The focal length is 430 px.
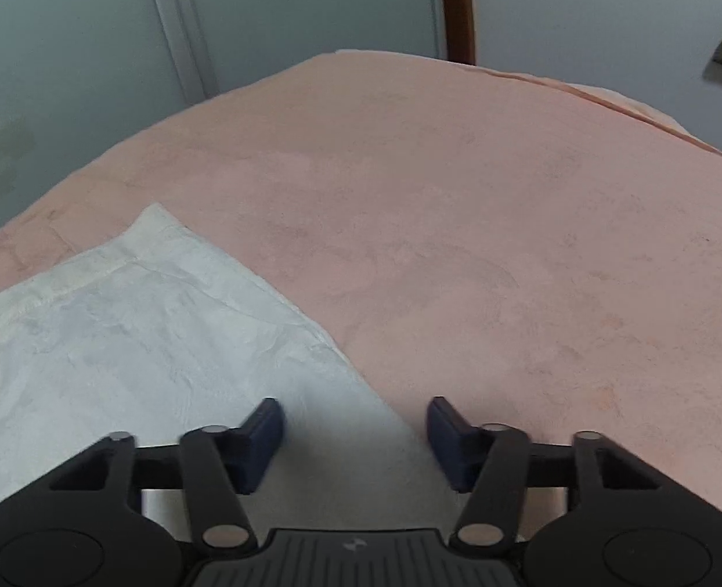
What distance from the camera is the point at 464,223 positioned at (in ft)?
0.774

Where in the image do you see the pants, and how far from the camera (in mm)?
(126, 337), 195 mm

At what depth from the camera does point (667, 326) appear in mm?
168

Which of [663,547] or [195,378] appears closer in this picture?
[663,547]

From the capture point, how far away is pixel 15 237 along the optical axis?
0.981ft

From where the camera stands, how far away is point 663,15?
2.286ft

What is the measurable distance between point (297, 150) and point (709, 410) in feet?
1.037

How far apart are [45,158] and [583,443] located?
2.712 feet

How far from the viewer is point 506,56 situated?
1129 mm

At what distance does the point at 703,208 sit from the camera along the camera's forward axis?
22.3cm

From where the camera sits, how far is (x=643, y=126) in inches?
12.23

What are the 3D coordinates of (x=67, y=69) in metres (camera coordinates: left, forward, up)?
(0.498, 0.536, 0.389)

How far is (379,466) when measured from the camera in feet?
0.477

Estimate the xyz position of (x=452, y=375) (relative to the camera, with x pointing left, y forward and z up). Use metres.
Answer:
(-0.037, 0.171, -0.033)

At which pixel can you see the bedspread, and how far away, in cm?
(504, 238), 22.3 cm

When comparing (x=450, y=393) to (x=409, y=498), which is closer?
(x=409, y=498)

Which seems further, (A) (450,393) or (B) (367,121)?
(B) (367,121)

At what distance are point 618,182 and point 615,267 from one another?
0.299 feet

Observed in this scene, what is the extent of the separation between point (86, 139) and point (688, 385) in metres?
0.857
